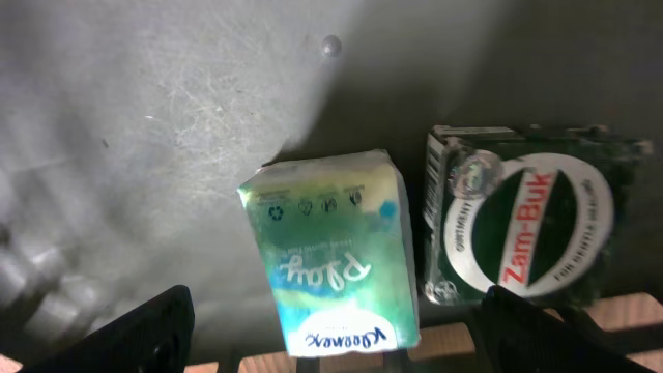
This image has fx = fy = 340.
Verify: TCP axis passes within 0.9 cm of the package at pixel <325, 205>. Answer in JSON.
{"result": false}

